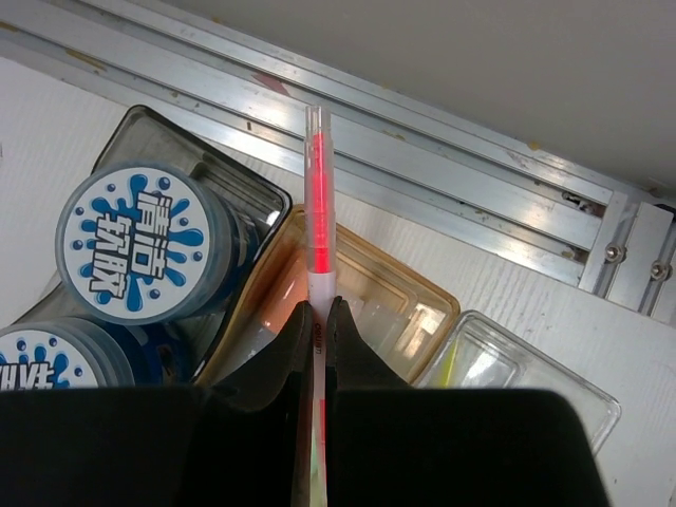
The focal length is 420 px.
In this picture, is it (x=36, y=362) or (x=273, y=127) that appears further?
(x=273, y=127)

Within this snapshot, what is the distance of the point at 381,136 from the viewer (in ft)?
0.85

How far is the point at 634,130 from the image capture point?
0.23m

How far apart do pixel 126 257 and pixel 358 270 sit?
0.12 metres

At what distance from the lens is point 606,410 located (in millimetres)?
234

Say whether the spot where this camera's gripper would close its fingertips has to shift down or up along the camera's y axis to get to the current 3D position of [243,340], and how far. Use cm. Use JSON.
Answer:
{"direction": "down", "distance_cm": 2.4}

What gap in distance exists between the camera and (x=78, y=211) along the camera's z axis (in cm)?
15.8

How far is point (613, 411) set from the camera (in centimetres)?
23.4

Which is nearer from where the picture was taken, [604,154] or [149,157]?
[149,157]

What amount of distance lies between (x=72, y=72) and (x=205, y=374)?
0.699 feet

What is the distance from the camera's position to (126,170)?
0.517 ft

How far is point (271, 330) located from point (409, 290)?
0.08m

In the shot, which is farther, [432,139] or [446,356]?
[432,139]

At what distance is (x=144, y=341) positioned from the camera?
188 millimetres

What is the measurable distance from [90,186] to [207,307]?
0.07 m

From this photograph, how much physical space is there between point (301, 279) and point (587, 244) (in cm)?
17.9

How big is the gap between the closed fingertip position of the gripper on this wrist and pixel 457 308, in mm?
53

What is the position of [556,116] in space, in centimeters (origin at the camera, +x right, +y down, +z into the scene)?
(12.6, -8.2, 24.2)

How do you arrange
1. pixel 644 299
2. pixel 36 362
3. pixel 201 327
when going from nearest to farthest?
pixel 36 362 → pixel 201 327 → pixel 644 299

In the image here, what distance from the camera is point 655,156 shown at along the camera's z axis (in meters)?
0.24

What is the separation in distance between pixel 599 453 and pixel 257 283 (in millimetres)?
213

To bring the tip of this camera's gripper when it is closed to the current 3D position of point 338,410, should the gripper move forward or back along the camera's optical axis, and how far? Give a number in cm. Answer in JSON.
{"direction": "back", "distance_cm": 11.6}

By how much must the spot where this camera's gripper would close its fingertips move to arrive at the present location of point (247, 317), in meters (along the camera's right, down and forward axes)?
(-0.042, 0.012, 0.063)

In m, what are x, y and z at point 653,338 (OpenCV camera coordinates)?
(0.179, 0.047, 0.236)

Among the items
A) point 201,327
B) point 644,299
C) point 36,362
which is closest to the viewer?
point 36,362

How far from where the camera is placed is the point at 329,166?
5.45 inches

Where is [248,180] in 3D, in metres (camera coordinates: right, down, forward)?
(-0.036, -0.030, 0.163)
